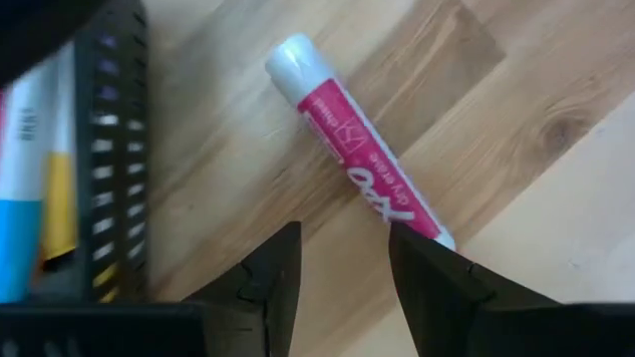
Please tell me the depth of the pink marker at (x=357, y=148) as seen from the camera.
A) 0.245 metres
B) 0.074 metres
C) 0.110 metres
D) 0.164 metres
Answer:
C
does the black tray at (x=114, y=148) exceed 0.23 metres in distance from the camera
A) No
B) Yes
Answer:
A
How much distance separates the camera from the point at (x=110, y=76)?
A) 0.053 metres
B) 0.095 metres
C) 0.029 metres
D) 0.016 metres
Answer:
B
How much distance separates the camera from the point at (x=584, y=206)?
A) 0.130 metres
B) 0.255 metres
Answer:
A
